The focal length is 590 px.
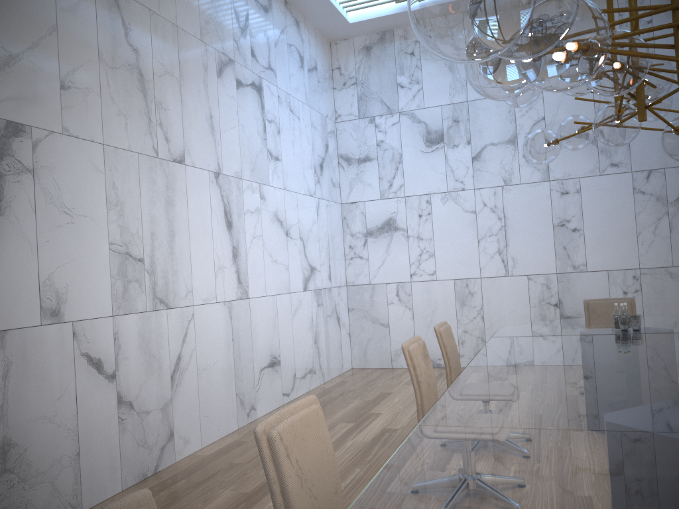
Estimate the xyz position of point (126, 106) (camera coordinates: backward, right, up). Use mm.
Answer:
(-4538, -1645, 1144)

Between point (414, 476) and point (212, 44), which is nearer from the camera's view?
point (414, 476)

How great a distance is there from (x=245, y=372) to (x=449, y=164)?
431 cm

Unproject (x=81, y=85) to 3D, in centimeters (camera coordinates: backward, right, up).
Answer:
(-411, -181, 118)

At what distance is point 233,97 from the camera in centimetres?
611

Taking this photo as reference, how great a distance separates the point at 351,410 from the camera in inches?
243

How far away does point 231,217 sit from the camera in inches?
232

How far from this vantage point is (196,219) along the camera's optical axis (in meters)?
5.32

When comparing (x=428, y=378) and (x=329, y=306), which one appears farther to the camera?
(x=329, y=306)

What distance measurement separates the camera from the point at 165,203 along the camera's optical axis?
4.90 m

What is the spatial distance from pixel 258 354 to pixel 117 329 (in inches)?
84.5

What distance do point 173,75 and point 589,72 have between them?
13.7 ft

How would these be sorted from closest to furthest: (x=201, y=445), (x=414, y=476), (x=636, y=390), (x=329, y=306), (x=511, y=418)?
(x=414, y=476) → (x=511, y=418) → (x=636, y=390) → (x=201, y=445) → (x=329, y=306)

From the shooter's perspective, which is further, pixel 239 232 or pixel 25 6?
pixel 239 232

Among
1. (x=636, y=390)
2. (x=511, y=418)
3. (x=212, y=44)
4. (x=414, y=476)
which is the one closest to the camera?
(x=414, y=476)

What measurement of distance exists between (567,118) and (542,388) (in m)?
2.65

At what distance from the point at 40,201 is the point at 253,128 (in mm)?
3099

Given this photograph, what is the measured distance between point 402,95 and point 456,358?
5.00 m

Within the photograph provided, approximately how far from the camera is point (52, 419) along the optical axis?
12.1ft

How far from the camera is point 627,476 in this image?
1.64 meters

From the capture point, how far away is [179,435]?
15.9 ft

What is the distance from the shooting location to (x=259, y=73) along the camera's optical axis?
264 inches

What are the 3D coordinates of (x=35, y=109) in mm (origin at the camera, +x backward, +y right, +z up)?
(-3728, -1927, 923)
